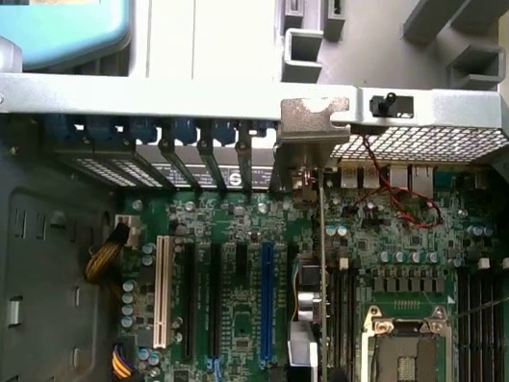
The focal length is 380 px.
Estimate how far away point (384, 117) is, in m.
0.17
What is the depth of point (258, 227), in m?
0.31
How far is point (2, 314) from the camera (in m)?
0.17
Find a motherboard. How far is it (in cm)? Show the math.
Position in the image: (216, 262)
Edges: (122, 299), (508, 299)
Span in pixels = 508 - 122 = 386 px
Real span: about 31.4 cm
Distance = focal length * real span / span in pixels = 380 * 31.4 / 386 = 30.9 cm
